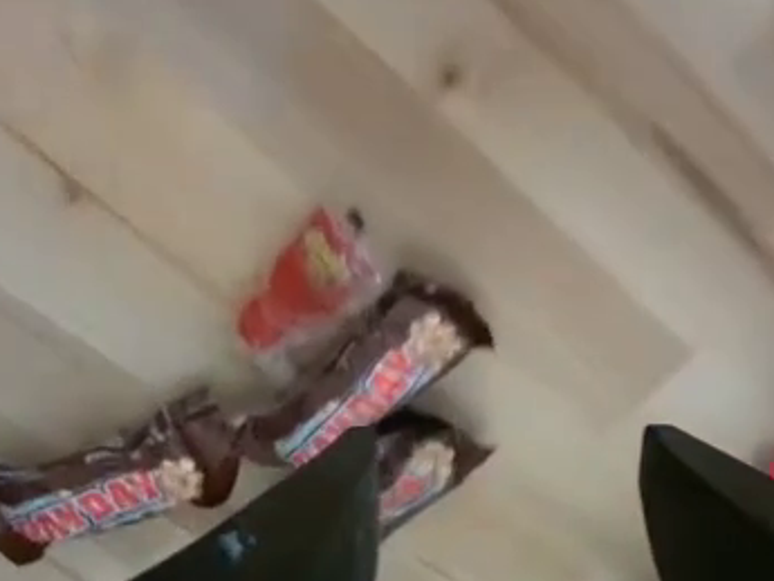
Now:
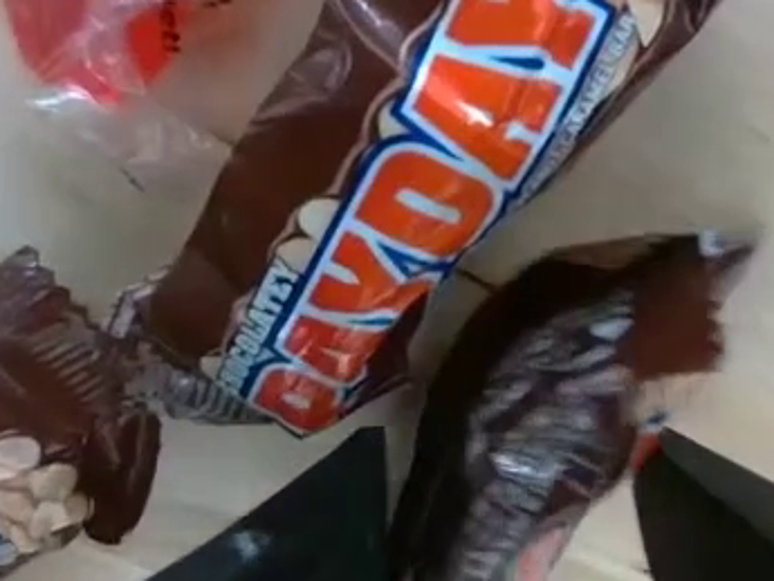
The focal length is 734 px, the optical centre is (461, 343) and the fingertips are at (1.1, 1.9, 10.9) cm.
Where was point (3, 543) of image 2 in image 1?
[164, 502]
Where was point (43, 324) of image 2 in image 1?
[202, 417]
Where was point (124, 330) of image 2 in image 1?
[238, 425]
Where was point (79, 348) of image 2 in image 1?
[214, 429]
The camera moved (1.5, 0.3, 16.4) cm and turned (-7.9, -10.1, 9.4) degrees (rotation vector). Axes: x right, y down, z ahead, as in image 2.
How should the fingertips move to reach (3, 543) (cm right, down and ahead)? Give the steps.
Match in image 1: (164, 502)
Lens distortion: small
With the camera's turn undone = (164, 502) rotated by (7.9, 10.1, -9.4) degrees = (330, 426)
Disparity in x = 330 − 3 = 327 px
Pixels from centre = 330 − 461 = -131 px
Depth = (focal length × move right − pixels from centre × move ahead) ÷ disparity = (734 × 1.5 − (-131) × 16.4) ÷ 327 = (1101 − (-2148.4)) ÷ 327 = 3249.4 ÷ 327 = 9.9 cm
Right of the camera = (x − centre x) × depth ÷ focal length = (3 − 461) × 9.9 ÷ 734 = -6.2 cm
Down from the camera = (y − centre y) × depth ÷ focal length = (543 − 343) × 9.9 ÷ 734 = 2.7 cm
Offset = (right, down, depth) − fingertips = (-6.2, 2.7, 9.9) − (1.1, 1.9, 10.9) = (-7.3, 0.8, -1.0) cm
Would the fingertips close on that exact spot? no
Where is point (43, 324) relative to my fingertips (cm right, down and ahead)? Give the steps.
Match in image 1: (202, 417)
Lens distortion: small
With the camera's turn undone = (202, 417) rotated by (7.9, 10.1, -9.4) degrees = (348, 344)
Disparity in x = 348 − 43 = 305 px
Pixels from centre = 348 − 461 = -113 px
Depth = (focal length × move right − pixels from centre × move ahead) ÷ disparity = (734 × 1.5 − (-113) × 16.4) ÷ 305 = (1101 − (-1853.2)) ÷ 305 = 2954.2 ÷ 305 = 9.7 cm
Right of the camera = (x − centre x) × depth ÷ focal length = (43 − 461) × 9.7 ÷ 734 = -5.5 cm
Down from the camera = (y − centre y) × depth ÷ focal length = (324 − 343) × 9.7 ÷ 734 = -0.3 cm
Offset = (right, down, depth) − fingertips = (-5.5, -0.3, 9.7) − (1.1, 1.9, 10.9) = (-6.6, -2.2, -1.2) cm
Would the fingertips close on that exact spot? no
